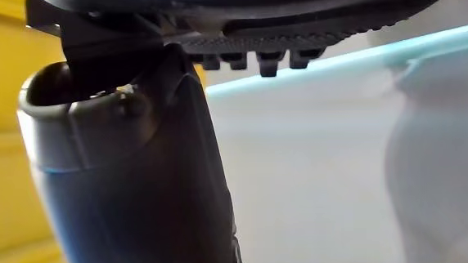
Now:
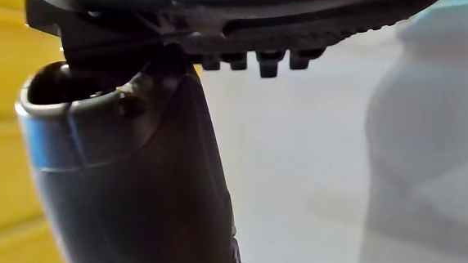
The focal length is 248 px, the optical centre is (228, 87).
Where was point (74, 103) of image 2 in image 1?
on the gripper
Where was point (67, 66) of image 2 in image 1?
on the gripper
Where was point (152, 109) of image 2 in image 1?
on the gripper
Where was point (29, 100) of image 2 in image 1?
on the gripper
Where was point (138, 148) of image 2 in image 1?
on the gripper
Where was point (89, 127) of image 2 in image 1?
on the gripper
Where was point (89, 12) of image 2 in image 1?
on the gripper
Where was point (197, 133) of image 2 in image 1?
on the gripper
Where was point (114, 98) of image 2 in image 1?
on the gripper
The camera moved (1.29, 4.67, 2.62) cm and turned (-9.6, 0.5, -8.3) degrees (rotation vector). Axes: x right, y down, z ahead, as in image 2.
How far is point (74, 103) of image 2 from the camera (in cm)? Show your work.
In image 1: it moves with the camera, so can't triangulate
Depth ≈ 5.0 cm
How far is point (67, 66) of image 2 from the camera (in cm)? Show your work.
In image 1: it moves with the camera, so can't triangulate
Depth ≈ 6.9 cm
